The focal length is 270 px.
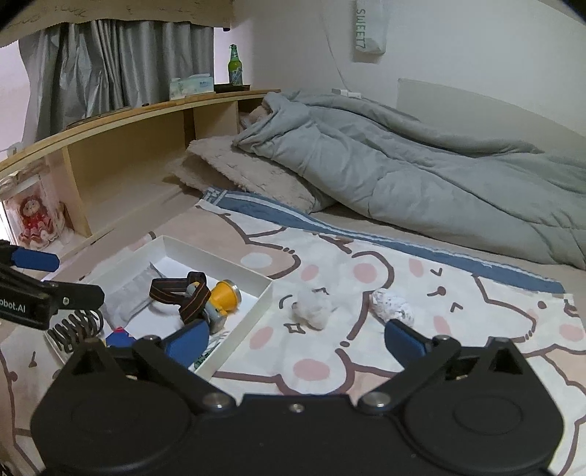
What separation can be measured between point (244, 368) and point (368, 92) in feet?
3.836

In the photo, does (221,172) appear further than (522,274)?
Yes

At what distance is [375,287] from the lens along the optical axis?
0.472 metres

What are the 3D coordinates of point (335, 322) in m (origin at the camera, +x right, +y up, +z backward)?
(0.059, -0.106, -0.421)

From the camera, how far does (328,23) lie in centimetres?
89.8

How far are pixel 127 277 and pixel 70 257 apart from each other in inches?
10.14

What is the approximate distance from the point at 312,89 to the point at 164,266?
0.858 meters

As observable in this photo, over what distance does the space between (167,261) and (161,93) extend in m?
0.850

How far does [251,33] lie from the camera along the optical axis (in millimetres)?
1048

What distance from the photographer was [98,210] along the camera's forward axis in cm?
70.6

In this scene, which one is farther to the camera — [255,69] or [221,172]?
[255,69]

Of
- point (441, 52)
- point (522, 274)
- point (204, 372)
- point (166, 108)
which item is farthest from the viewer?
point (441, 52)

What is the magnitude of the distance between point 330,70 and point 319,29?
225 mm

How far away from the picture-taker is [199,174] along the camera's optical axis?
0.784 m

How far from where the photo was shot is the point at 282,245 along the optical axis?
23.04 inches

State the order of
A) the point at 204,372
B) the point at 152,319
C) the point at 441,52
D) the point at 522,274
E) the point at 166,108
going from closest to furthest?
the point at 204,372
the point at 152,319
the point at 522,274
the point at 166,108
the point at 441,52

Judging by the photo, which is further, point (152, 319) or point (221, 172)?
point (221, 172)

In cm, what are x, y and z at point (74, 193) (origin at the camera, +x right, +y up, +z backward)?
(-55.4, 15.2, -49.6)

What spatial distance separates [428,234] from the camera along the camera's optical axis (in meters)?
0.644

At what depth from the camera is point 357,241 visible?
0.569 metres

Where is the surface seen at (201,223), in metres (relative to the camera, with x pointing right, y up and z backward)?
(-0.235, 0.078, -0.634)

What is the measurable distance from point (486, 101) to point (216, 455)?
1271 mm

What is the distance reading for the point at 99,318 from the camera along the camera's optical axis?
332mm
